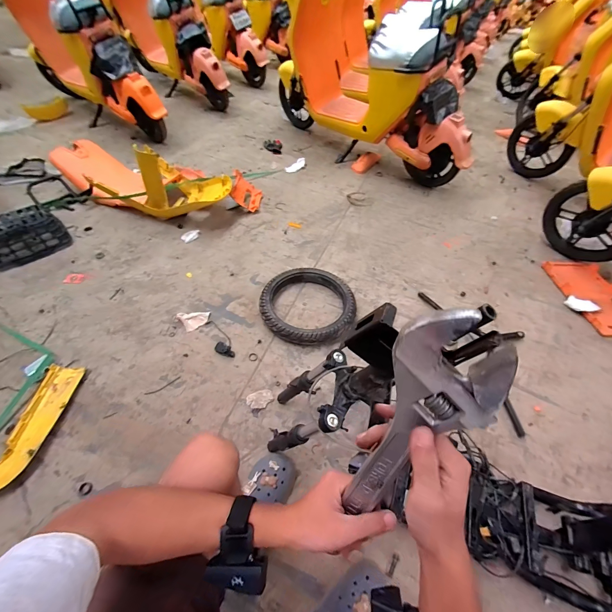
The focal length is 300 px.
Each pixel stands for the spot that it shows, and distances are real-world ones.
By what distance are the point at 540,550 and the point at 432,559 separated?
0.667 metres

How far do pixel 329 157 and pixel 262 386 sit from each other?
168.3 cm

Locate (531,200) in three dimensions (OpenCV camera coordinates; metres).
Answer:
(1.335, -0.621, 1.762)

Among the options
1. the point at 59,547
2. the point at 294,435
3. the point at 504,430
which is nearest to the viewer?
the point at 59,547

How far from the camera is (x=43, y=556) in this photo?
10.05 inches

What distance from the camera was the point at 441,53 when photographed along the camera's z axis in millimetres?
1339

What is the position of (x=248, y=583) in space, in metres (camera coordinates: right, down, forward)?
(-0.065, 0.313, 0.336)

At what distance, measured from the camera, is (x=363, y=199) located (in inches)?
67.44

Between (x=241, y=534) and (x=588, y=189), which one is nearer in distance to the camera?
(x=241, y=534)

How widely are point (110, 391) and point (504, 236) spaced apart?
1.873m

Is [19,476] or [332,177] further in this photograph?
[332,177]

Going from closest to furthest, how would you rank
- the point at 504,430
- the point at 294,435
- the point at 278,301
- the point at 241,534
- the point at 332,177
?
the point at 241,534
the point at 294,435
the point at 504,430
the point at 278,301
the point at 332,177

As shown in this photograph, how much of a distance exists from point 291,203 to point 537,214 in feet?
4.487

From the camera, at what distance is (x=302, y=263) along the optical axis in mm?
1391

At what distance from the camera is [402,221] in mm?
1607

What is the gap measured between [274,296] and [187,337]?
362 mm

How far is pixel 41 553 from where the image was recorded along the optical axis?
257mm

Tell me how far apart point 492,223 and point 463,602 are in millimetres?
1787

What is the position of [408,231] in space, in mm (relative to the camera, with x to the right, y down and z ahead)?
(519, -378, 1515)

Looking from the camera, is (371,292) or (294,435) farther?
(371,292)

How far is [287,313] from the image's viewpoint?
1184mm

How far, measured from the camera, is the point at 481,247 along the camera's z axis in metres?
1.487

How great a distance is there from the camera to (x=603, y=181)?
1.205m
